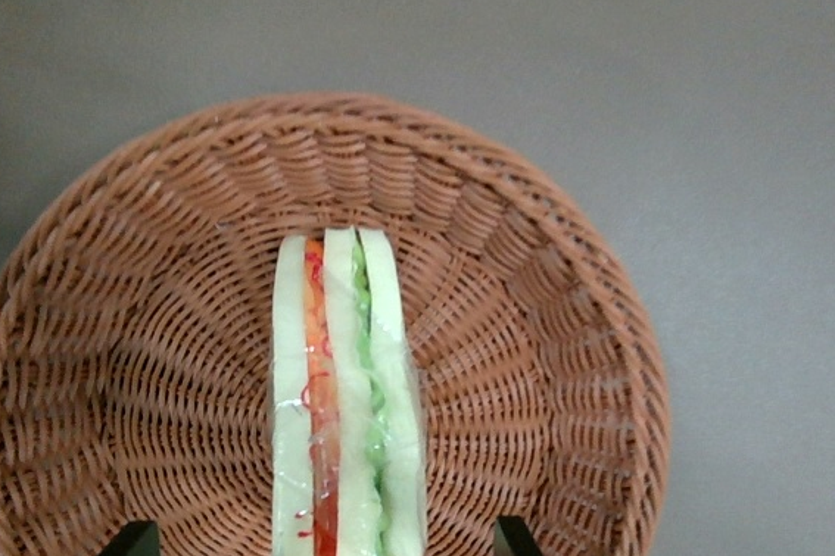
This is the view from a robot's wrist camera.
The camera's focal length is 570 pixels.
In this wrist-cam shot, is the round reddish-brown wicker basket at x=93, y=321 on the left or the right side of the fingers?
left

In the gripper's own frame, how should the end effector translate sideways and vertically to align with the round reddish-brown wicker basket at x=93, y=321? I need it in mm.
left by 128 mm / up by 46 mm

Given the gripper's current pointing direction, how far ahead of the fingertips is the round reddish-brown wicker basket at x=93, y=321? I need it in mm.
about 103 mm

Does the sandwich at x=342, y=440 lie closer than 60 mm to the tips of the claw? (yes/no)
yes

